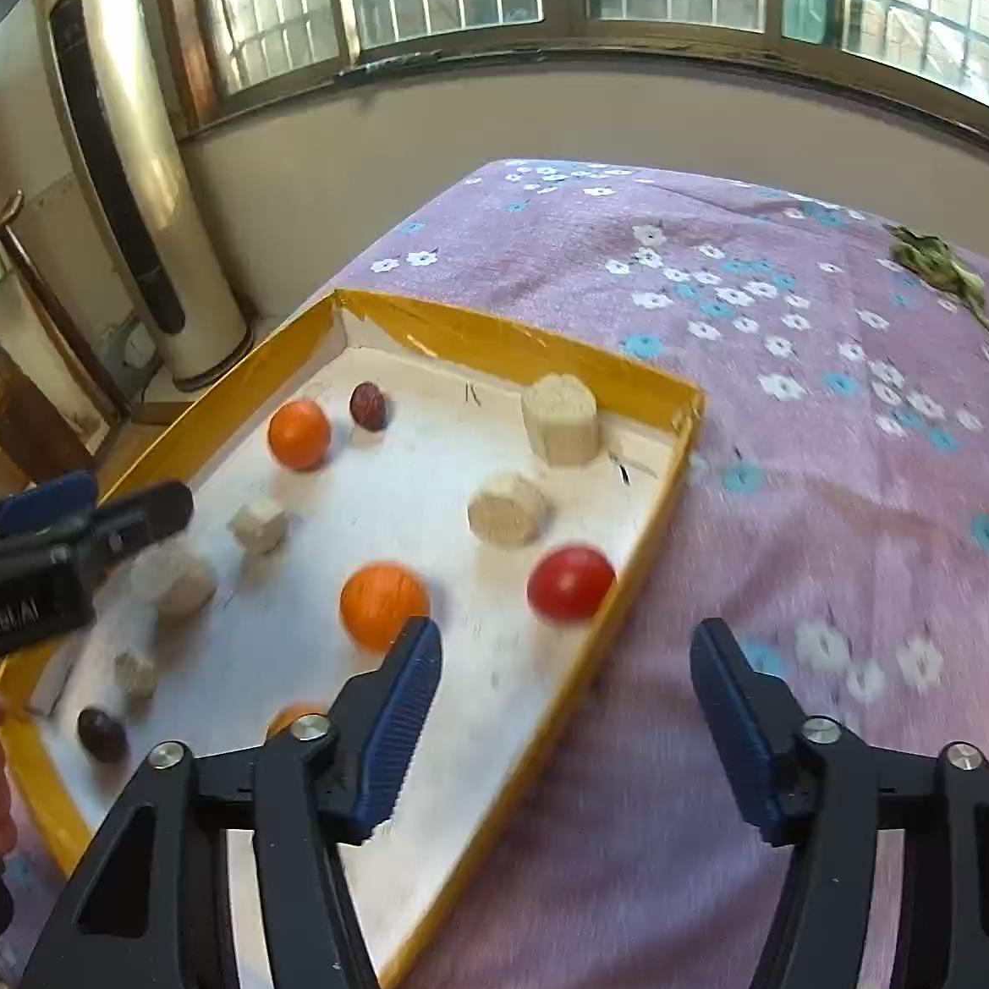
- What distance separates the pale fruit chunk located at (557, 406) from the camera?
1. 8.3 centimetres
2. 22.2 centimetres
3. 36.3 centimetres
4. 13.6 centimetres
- 2.
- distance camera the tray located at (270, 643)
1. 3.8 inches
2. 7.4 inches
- 2.
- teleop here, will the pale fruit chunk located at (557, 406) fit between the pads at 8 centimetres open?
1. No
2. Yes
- 2.
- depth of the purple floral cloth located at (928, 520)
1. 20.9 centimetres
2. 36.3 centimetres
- 1.
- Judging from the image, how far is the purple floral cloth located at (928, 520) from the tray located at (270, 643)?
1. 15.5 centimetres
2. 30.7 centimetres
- 2.
